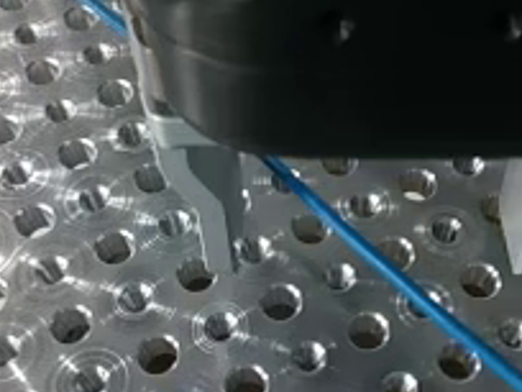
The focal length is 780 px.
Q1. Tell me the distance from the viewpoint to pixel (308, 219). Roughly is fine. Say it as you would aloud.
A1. Eighteen centimetres

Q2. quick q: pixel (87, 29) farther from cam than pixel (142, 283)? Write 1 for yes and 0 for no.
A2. 1

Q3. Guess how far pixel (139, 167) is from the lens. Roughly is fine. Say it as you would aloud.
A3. Nineteen centimetres

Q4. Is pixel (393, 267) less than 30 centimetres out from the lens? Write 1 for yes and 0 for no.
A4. 1

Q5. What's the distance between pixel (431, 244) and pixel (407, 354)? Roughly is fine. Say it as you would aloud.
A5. Three centimetres

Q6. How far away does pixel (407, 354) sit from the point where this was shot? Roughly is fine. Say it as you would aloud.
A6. Sixteen centimetres

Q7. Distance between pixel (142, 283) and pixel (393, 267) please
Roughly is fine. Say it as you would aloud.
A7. Six centimetres

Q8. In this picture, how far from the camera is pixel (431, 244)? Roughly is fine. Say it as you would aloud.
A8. Eighteen centimetres

